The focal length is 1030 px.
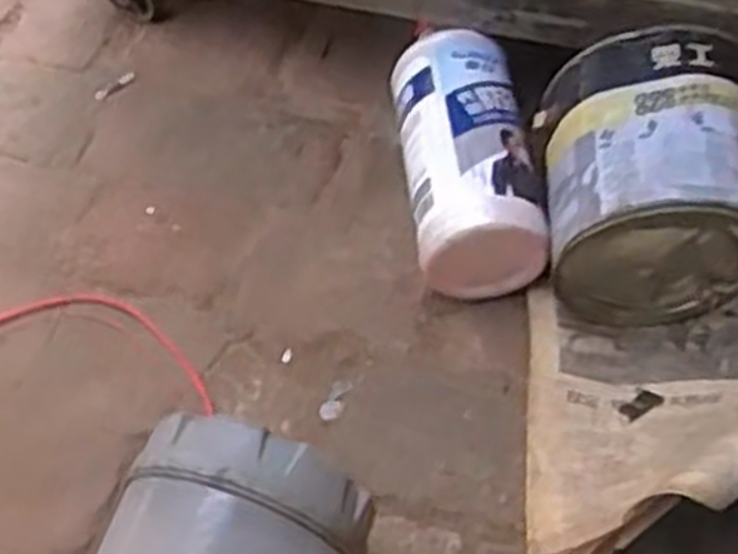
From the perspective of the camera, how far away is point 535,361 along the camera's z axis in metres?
0.755

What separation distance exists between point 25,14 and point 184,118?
23.0 centimetres

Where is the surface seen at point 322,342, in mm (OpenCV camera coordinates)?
(-36, 51, 788)

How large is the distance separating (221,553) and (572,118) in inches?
15.57

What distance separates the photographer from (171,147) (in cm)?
92.2

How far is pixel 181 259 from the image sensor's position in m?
0.841

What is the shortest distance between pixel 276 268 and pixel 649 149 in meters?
0.299

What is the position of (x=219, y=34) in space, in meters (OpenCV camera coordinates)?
(-0.145, -0.231, 1.008)

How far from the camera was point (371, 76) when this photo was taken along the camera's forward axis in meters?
0.966

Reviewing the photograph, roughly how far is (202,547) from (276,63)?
1.840ft

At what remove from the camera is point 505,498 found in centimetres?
70.0

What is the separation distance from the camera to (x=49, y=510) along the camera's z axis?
2.342ft

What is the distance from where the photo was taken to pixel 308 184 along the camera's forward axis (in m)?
0.884

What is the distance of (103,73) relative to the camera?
3.205ft

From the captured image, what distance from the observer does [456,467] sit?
712 mm

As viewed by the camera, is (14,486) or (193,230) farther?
(193,230)

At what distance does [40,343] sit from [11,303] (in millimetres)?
49

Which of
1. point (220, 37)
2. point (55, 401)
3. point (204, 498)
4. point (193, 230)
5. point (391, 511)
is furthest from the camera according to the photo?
point (220, 37)

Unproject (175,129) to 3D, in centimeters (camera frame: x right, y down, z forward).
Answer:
(-17.5, -13.2, 93.5)

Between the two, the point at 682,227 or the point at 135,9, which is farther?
the point at 135,9

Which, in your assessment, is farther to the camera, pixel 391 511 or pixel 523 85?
pixel 523 85

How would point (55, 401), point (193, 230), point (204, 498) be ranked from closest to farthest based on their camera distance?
1. point (204, 498)
2. point (55, 401)
3. point (193, 230)

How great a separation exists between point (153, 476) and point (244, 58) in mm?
524
